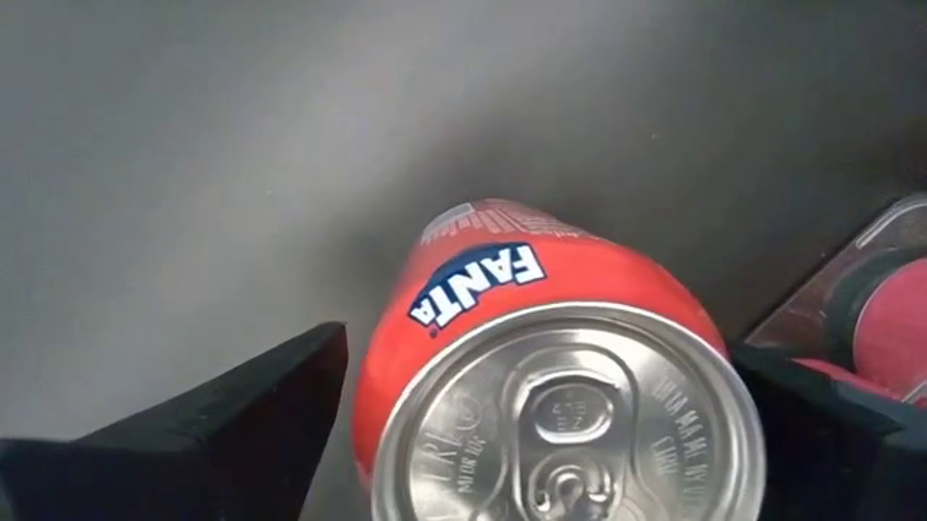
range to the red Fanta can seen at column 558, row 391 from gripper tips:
4.4 cm.
